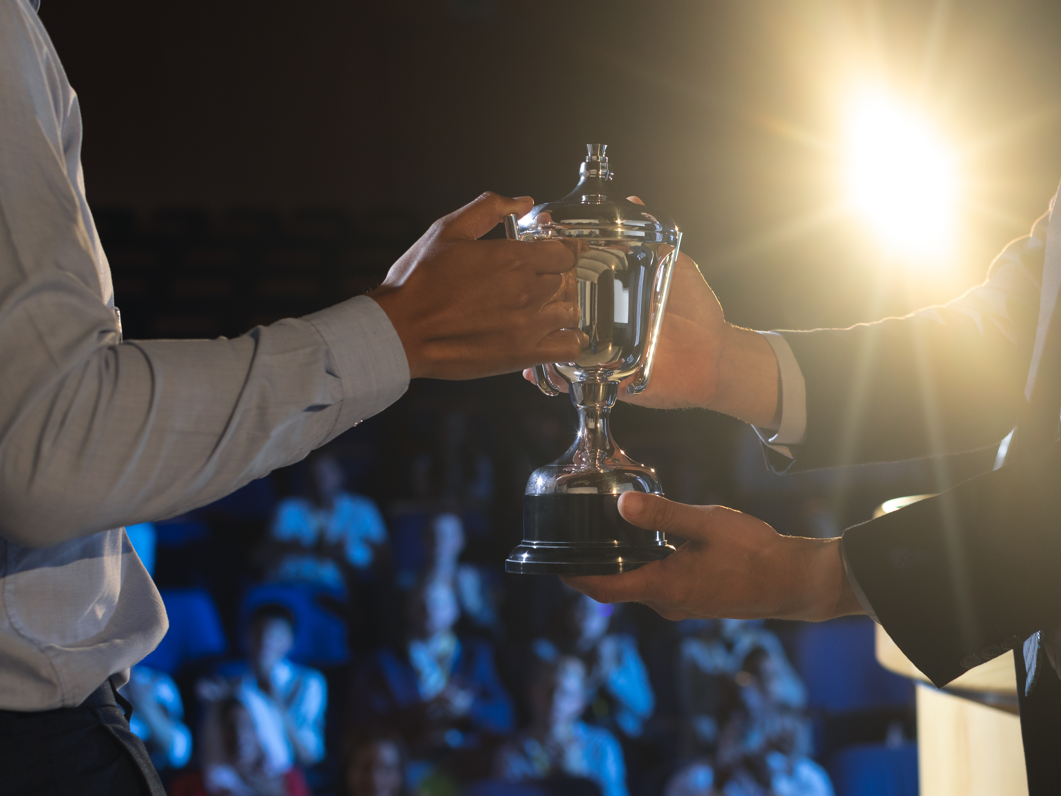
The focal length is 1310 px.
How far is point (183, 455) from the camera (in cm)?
66.6
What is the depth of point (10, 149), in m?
0.648
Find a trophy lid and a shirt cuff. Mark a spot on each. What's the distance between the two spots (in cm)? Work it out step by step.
Trophy lid: at (598, 209), depth ≈ 89.5 cm
Shirt cuff: at (363, 357), depth ≈ 71.8 cm
Gap across the image ≈ 16.9 cm
Depth gap = 89.5 - 71.8 = 17.7 cm
Straight-line distance = sqrt(gap across the image^2 + depth gap^2) = sqrt(16.9^2 + 17.7^2) = 24.5 cm
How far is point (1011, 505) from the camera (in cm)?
79.3
